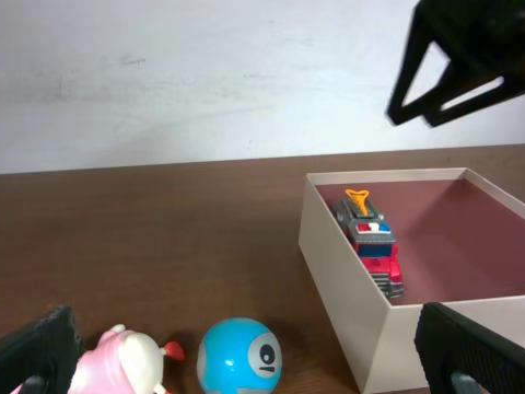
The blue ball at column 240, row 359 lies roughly 14.7 centimeters from the fingertips.
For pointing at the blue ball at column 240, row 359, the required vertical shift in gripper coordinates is down.
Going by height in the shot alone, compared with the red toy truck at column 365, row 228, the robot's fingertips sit lower.
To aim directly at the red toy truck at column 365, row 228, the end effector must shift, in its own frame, down.
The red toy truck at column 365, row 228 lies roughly 25.4 centimeters from the fingertips.
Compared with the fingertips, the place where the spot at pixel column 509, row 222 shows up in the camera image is higher.
